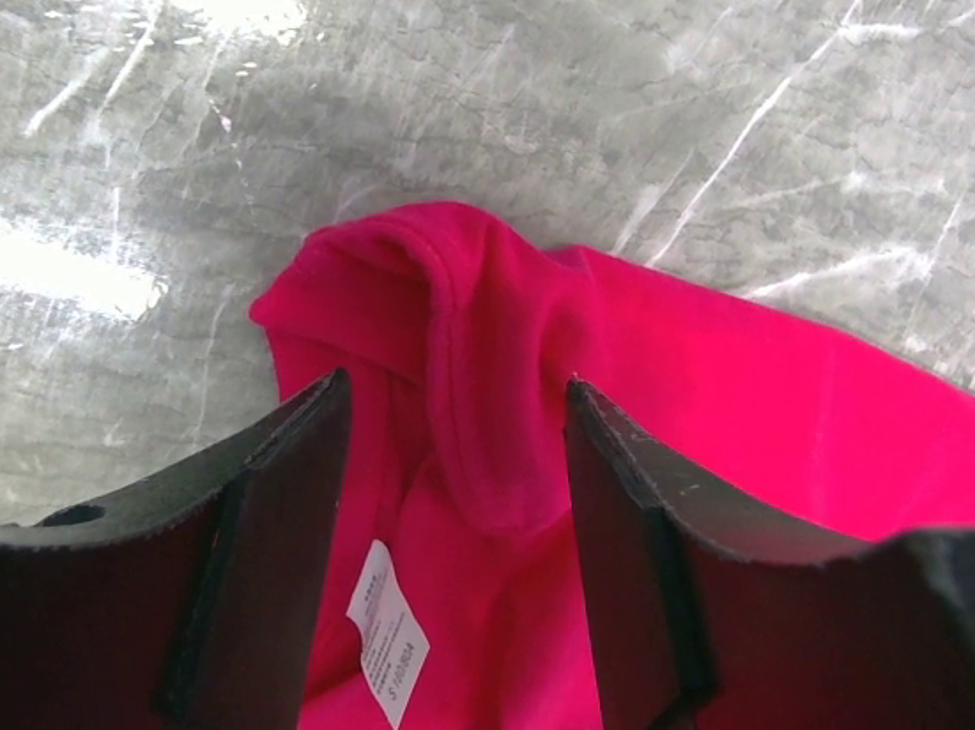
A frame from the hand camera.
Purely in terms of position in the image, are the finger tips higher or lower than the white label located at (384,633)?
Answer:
Higher.
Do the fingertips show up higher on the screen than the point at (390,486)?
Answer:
Yes.
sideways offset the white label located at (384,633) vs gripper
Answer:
Left by 1.9 cm.
